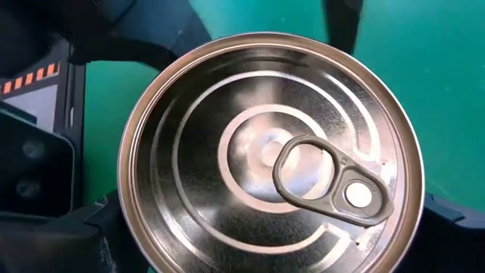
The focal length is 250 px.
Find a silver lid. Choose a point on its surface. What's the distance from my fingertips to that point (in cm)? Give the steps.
Where the fingertips would meet: at (266, 178), depth: about 10.9 cm
Silver lid: at (263, 88), depth: about 8.8 cm
Forward = object depth - fingertip depth = 8.8 - 10.9 = -2.1 cm
Right of the fingertips: about -0.3 cm
Down from the fingertips: about -3.6 cm
Straight-line distance = sqrt(forward^2 + right^2 + down^2) = sqrt((-2.1)^2 + (-0.3)^2 + (-3.6)^2) = 4.2 cm
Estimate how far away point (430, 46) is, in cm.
14.5
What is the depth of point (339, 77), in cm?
8.5
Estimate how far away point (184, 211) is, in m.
0.077
